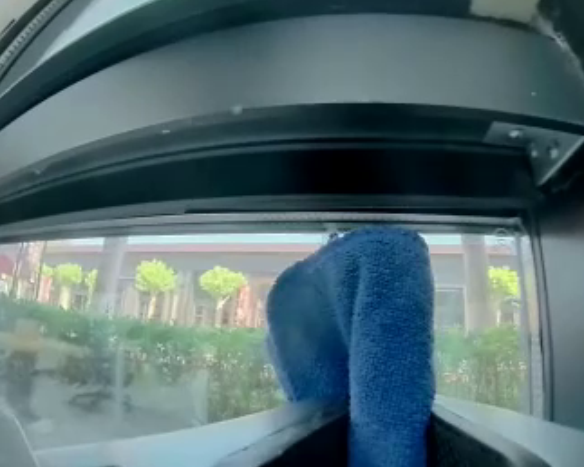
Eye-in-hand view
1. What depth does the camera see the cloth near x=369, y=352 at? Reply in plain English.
Its depth is about 3.0in.
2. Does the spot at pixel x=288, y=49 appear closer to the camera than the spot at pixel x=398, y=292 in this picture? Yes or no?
No
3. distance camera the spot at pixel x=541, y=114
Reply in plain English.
It's about 2.4in away.
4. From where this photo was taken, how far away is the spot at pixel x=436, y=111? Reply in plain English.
The depth is 2.9in.
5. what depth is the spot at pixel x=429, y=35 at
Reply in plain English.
3.5in, roughly.
